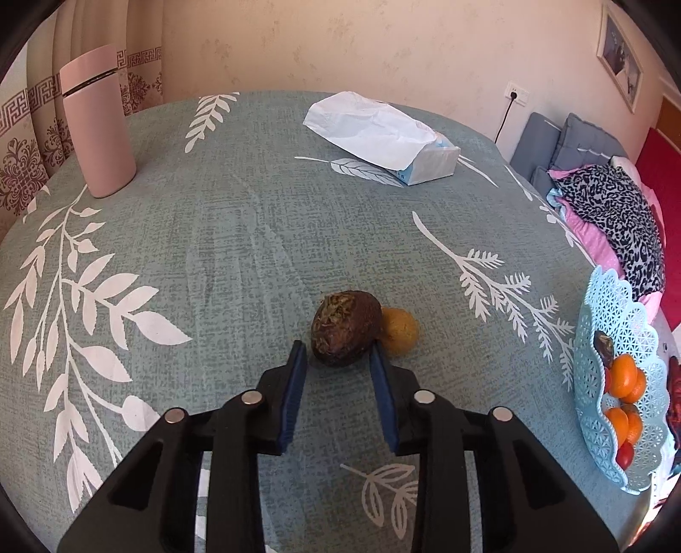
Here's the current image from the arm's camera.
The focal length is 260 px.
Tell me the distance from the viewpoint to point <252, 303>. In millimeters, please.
145mm.

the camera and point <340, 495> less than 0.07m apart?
No.

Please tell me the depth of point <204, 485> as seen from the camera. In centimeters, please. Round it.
8cm.

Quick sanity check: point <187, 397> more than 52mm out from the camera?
Yes.

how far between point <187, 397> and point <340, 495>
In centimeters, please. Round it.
9cm.

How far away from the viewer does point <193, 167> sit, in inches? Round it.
9in.

